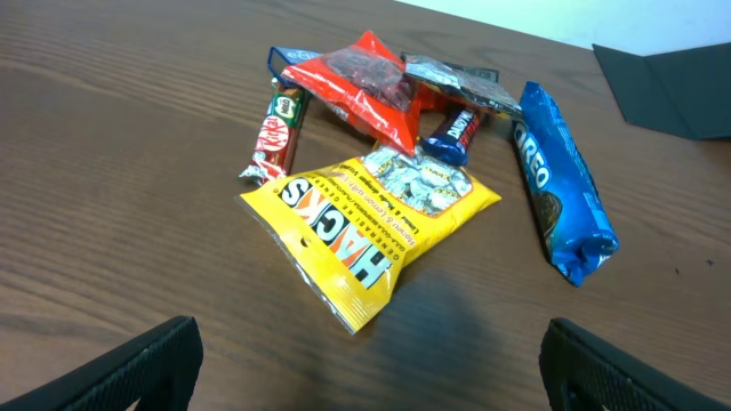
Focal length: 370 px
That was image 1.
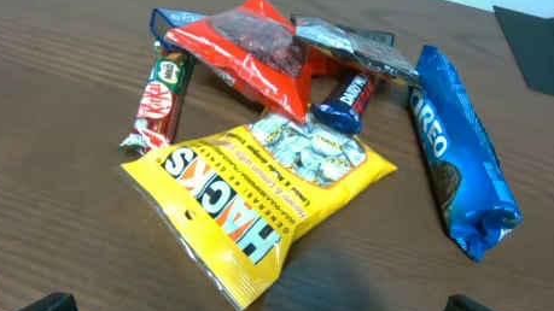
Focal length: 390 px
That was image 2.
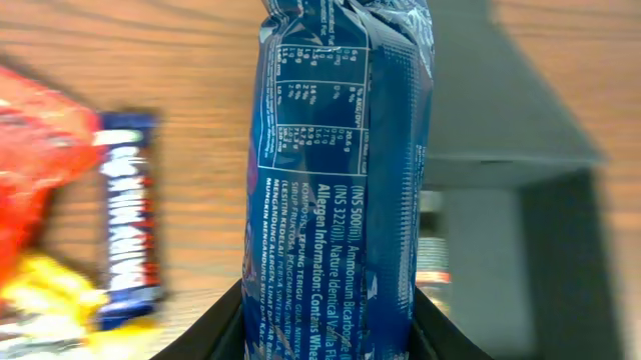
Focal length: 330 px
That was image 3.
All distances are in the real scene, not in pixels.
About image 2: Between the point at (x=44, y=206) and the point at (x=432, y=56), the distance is 32.4 cm.
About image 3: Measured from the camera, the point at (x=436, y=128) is 20.1 cm away.
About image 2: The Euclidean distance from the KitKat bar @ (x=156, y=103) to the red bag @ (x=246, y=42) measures 8.0 cm.
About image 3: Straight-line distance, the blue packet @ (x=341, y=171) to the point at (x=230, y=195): 20.3 cm.
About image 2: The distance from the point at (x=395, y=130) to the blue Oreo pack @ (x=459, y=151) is 7.2 cm.
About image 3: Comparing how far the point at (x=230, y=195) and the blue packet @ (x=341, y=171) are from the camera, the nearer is the blue packet @ (x=341, y=171).
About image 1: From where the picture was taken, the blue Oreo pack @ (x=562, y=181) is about 27.4 cm away.
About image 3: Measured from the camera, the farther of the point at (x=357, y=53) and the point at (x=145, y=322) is the point at (x=145, y=322).
